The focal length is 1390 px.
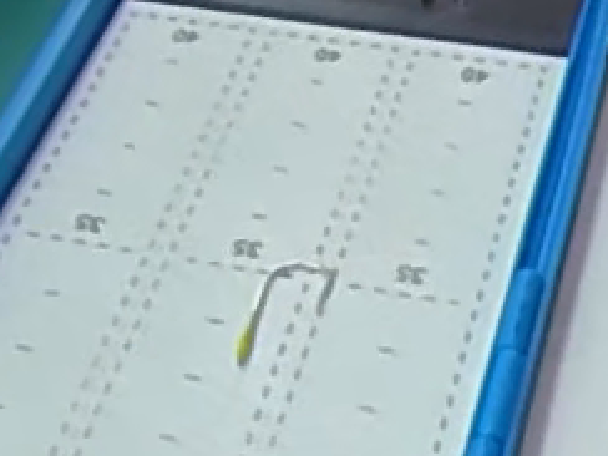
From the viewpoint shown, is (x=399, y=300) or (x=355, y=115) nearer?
(x=399, y=300)

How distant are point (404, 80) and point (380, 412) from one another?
6.5 cm

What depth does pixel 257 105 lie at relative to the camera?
235 mm

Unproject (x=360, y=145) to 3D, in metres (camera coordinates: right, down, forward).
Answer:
(0.009, -0.013, 0.226)

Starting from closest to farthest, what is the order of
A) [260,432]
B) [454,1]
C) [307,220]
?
[260,432] < [307,220] < [454,1]

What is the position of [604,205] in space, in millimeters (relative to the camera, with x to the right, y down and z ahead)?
(46, -4, 211)

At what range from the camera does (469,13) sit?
24.0cm

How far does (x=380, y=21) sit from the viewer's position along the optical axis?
0.243 meters

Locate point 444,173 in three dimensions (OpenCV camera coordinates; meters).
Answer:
(0.022, -0.009, 0.219)

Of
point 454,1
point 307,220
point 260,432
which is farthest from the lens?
point 454,1

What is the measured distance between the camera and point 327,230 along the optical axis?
21.5cm

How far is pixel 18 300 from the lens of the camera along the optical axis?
21.3 centimetres

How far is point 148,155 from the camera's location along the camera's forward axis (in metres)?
0.229

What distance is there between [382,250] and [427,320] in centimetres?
1.5

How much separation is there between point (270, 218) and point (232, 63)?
37mm

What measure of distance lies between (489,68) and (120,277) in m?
0.071

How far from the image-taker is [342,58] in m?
0.239

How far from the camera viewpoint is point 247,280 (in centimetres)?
21.0

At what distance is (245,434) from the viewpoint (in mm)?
192
